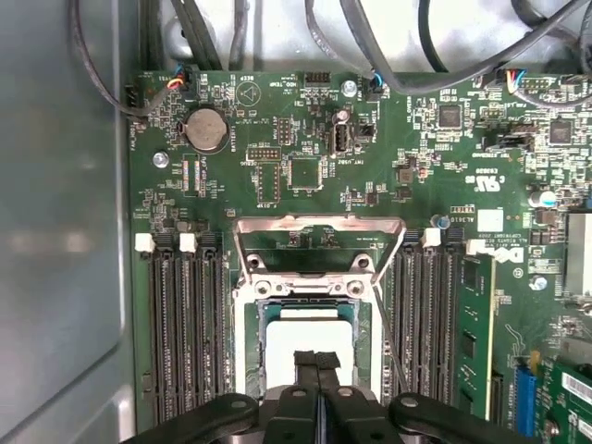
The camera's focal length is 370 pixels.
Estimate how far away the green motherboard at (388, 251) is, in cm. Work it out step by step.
True span: about 22.2 cm
Endpoints: (134, 248), (566, 254)
Apparent span = sqrt((566 - 134)^2 + (254 - 248)^2) = 432 px
Depth = focal length * true span / apparent span = 370 * 22.2 / 432 = 19.0 cm
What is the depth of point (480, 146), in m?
0.190
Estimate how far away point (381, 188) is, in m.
0.190
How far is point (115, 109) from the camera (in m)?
0.176
